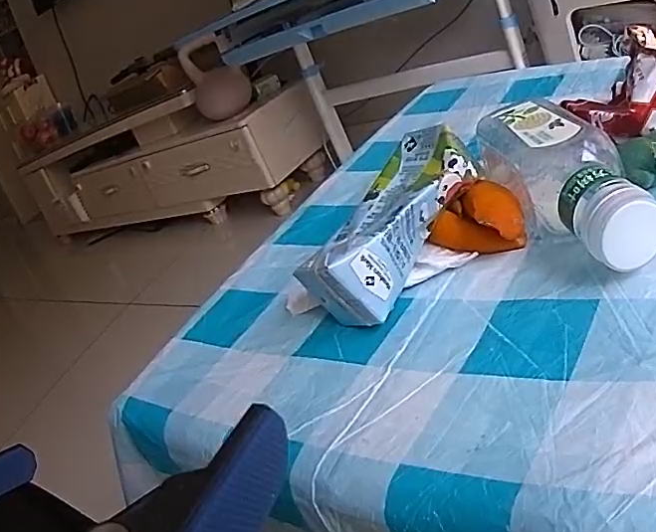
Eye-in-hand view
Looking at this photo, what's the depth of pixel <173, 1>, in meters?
2.010 m

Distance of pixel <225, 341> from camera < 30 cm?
no

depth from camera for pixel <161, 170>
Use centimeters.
194.5 cm

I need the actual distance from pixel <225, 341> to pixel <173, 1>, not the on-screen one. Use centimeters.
195.2 cm

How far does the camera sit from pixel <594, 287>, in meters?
0.281 m

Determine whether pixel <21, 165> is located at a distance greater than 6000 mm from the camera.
no

